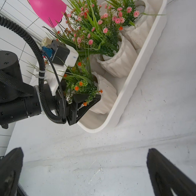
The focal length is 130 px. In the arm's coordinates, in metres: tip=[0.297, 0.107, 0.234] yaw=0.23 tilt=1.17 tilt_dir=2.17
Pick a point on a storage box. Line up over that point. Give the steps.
Storage box: pixel (133, 87)
Where the gripper would land: (160, 164)
Offset right in the picture ≈ -0.010 m
Offset up in the picture ≈ 0.142 m
Picture right, in the arm's axes = (cos(yaw), sin(yaw)) = (cos(0.23), sin(0.23)) = (0.974, 0.228)
Picture up, in the arm's axes = (-sin(yaw), cos(yaw)) = (-0.228, 0.974)
Move = offset right × picture right + offset up × picture up = -0.010 × (0.974, 0.228) + 0.142 × (-0.228, 0.974) = (-0.042, 0.136) m
New position = tip + move = (0.297, 0.107) + (-0.042, 0.136) = (0.255, 0.243) m
Length of the move = √((-0.042)² + 0.136²) = 0.142 m
Already lined up (within 0.02 m)? 0.142 ≥ 0.02, so no
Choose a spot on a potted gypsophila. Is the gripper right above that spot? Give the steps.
Potted gypsophila: pixel (106, 97)
Where the gripper would land: (160, 164)
Offset right in the picture ≈ -0.075 m
Offset up in the picture ≈ 0.134 m
Picture right, in the arm's axes = (cos(yaw), sin(yaw)) = (cos(0.23), sin(0.23)) = (0.974, 0.228)
Picture up, in the arm's axes = (-sin(yaw), cos(yaw)) = (-0.228, 0.974)
Move = offset right × picture right + offset up × picture up = -0.075 × (0.974, 0.228) + 0.134 × (-0.228, 0.974) = (-0.104, 0.113) m
New position = tip + move = (0.297, 0.107) + (-0.104, 0.113) = (0.193, 0.220) m
Length of the move = √((-0.104)² + 0.113²) = 0.154 m
Lined up (within 0.02 m)? 0.154 ≥ 0.02, so no
